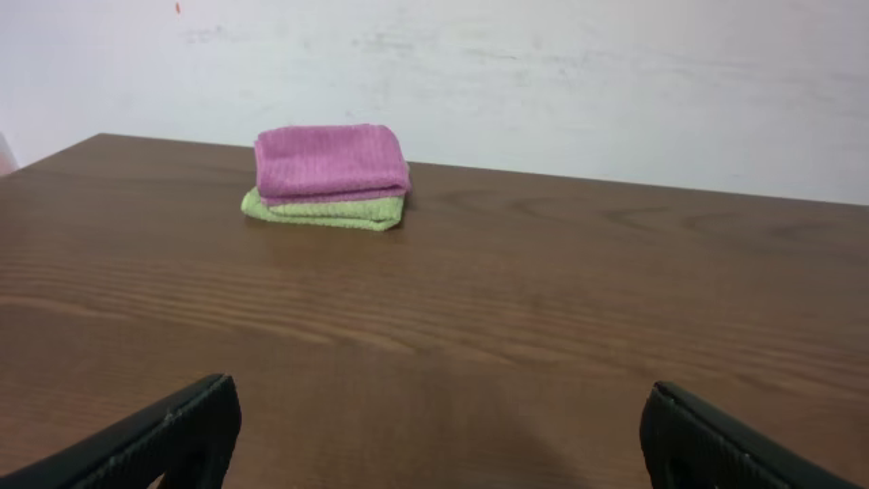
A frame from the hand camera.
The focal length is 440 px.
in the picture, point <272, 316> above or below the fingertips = Above
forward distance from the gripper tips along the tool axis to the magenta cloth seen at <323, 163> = 386 millimetres
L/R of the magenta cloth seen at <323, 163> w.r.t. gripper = Left
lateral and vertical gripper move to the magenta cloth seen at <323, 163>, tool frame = Left 120 millimetres, then down 56 millimetres
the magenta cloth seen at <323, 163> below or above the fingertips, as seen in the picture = Above
